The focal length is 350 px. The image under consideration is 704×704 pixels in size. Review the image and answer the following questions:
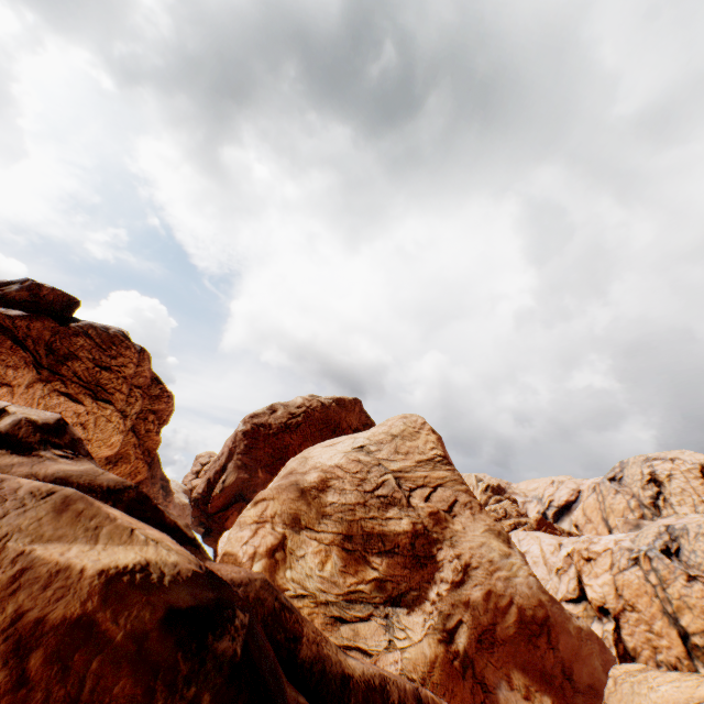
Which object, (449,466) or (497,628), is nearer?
(497,628)

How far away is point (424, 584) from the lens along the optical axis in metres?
24.1

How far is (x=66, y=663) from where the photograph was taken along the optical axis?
206cm

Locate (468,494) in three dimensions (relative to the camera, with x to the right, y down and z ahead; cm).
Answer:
(1032, 1267, 3130)

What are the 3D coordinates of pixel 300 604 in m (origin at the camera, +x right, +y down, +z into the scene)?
(-3.33, 16.44, 22.92)

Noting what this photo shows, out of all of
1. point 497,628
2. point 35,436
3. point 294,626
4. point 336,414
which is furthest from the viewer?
point 336,414

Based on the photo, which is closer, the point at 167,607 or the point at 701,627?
the point at 167,607

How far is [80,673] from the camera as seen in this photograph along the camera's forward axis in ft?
6.75

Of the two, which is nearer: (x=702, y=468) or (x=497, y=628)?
(x=497, y=628)

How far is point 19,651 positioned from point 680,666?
50104 mm

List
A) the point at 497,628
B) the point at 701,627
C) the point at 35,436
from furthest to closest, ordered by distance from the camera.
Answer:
the point at 701,627, the point at 497,628, the point at 35,436

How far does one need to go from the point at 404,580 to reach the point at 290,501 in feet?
33.7

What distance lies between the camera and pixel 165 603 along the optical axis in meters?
2.49

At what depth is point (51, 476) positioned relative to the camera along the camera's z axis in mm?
5508

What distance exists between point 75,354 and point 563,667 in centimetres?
3733

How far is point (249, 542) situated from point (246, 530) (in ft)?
3.57

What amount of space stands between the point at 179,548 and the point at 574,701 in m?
28.4

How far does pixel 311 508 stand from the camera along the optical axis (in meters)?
27.9

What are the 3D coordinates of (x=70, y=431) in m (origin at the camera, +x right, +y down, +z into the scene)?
(-5.72, 1.62, 7.16)

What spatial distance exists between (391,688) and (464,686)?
20176mm

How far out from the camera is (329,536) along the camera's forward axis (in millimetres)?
26000

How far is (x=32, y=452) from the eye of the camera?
5.94 metres

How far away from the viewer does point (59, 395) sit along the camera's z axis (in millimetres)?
22734
